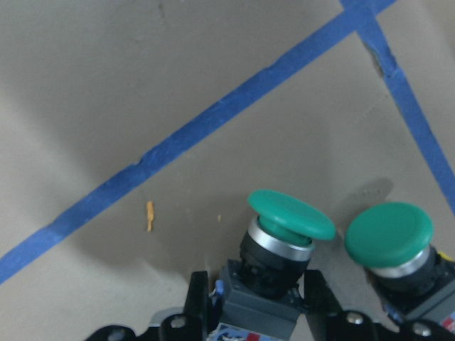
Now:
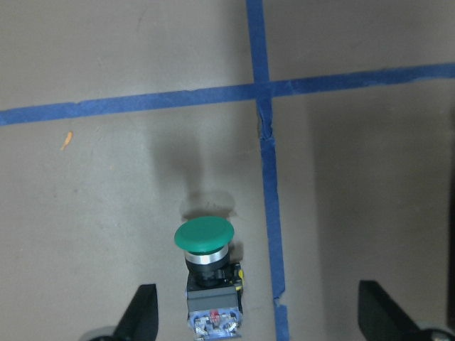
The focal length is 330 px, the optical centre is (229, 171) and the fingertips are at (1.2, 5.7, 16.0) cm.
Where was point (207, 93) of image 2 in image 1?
[293, 57]
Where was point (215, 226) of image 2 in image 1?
[401, 220]
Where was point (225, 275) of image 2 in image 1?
[442, 268]
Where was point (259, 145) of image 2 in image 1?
[386, 87]
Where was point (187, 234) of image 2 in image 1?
[372, 246]
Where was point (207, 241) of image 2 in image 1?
[407, 242]
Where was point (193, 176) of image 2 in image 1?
[326, 171]
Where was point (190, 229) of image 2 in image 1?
[370, 239]
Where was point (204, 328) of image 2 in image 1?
out of view
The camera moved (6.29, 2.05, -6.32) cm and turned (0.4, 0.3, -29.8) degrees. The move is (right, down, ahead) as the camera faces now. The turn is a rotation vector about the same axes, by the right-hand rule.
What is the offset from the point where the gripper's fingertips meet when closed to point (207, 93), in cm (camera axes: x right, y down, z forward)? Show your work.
Same point in image 1: (293, 57)
Lens distortion: small
With the camera's turn undone = (293, 57) rotated by (-0.4, -0.3, 29.8) degrees = (339, 106)
Disparity in x = 339 - 207 = 132 px
Pixels from centre = 339 - 229 = 110 px
Depth = (focal length * move right - pixels from centre * move ahead) / disparity = (330 * 6.29 - 110 * (-6.32)) / 132 = (2075.7 - (-695.2)) / 132 = 2770.9 / 132 = 21.0 cm
Right of the camera = (x - centre x) * depth / focal length = (207 - 229) * 21.0 / 330 = -1.4 cm
Down from the camera = (y - centre y) * depth / focal length = (93 - 171) * 21.0 / 330 = -5.0 cm
From the fingertips = (right, down, depth) - fingertips = (-1.4, -5.0, 21.0) - (1.2, 5.7, 16.0) = (-2.6, -10.7, 5.0) cm
Between the fingers? no
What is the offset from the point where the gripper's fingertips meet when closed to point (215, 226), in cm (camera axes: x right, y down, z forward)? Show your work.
Same point in image 1: (401, 220)
Lens distortion: small
With the camera's turn undone = (401, 220) rotated by (-0.4, -0.3, 29.8) degrees = (352, 301)
Disparity in x = 352 - 215 = 137 px
Pixels from centre = 352 - 229 = 123 px
Depth = (focal length * move right - pixels from centre * move ahead) / disparity = (330 * 6.29 - 123 * (-6.32)) / 137 = (2075.7 - (-777.36)) / 137 = 2853.06 / 137 = 20.8 cm
Right of the camera = (x - centre x) * depth / focal length = (215 - 229) * 20.8 / 330 = -0.9 cm
Down from the camera = (y - centre y) * depth / focal length = (226 - 171) * 20.8 / 330 = 3.5 cm
From the fingertips = (right, down, depth) - fingertips = (-0.9, 3.5, 20.8) - (1.2, 5.7, 16.0) = (-2.1, -2.2, 4.8) cm
Between the fingers? no
